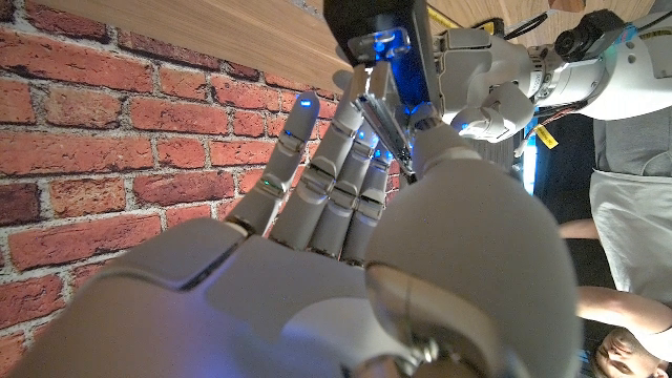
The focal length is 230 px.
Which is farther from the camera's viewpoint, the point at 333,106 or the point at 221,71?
the point at 333,106

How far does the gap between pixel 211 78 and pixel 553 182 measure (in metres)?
2.047

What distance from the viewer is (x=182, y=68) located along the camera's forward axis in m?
0.497

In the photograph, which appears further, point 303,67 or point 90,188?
point 303,67

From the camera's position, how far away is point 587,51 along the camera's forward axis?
20.0 cm

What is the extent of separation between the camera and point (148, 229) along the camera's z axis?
1.492ft

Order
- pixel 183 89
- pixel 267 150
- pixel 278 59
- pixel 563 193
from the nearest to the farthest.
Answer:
1. pixel 183 89
2. pixel 278 59
3. pixel 267 150
4. pixel 563 193

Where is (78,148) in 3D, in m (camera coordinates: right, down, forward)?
(-0.435, -0.074, 0.389)

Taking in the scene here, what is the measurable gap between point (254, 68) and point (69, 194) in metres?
0.436

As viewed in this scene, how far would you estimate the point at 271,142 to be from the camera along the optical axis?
647 millimetres

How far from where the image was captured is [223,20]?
424 mm

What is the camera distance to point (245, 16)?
16.44 inches

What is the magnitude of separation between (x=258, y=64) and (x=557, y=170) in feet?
6.284

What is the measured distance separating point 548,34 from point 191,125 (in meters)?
0.840

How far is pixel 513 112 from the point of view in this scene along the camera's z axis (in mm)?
210

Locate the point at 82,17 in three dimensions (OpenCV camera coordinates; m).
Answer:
(-0.430, -0.277, 0.392)

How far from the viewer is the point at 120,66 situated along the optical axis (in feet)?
1.402

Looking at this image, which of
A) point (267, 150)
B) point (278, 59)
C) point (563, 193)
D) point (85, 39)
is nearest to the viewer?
point (85, 39)

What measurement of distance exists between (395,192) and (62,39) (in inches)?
41.15

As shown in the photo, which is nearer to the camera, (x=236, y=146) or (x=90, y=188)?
(x=90, y=188)

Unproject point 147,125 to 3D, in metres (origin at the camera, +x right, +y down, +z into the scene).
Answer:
(-0.372, -0.128, 0.452)

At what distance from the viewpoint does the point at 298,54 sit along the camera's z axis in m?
0.554

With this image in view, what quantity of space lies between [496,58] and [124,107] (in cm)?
58.7
